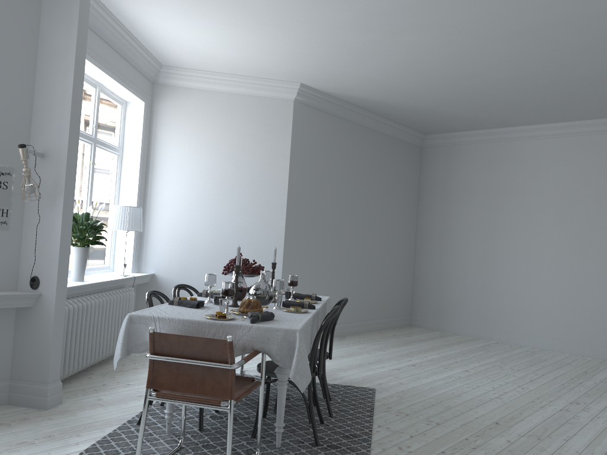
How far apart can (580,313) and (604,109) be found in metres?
2.84

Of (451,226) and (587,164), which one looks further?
(451,226)

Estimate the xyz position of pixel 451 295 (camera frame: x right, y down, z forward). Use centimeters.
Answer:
(247, 113, 878)

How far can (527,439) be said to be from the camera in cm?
387

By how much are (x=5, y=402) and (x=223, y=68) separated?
4.19 meters

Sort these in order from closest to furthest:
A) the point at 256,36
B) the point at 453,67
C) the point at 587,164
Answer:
the point at 256,36 → the point at 453,67 → the point at 587,164

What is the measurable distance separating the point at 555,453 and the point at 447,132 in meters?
6.14

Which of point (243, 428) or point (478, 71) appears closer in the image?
point (243, 428)

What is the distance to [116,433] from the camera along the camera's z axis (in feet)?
11.3

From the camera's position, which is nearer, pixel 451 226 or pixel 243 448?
pixel 243 448

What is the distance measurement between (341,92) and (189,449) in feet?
16.5

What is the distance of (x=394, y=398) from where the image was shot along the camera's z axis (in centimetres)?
470

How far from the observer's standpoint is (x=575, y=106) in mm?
6878

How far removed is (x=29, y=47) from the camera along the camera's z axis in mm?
3906

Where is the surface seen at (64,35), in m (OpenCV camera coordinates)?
(-1.78, -1.43, 3.92)

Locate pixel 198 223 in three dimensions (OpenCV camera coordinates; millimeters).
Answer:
(-1298, -55, 6520)

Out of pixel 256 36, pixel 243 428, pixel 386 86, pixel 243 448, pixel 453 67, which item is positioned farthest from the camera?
pixel 386 86

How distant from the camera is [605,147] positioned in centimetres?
743

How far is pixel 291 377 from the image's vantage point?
2902 mm

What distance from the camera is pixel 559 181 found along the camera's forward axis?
779 centimetres

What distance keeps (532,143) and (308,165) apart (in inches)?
143

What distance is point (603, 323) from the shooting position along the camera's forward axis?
23.9 ft

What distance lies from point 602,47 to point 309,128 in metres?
3.46
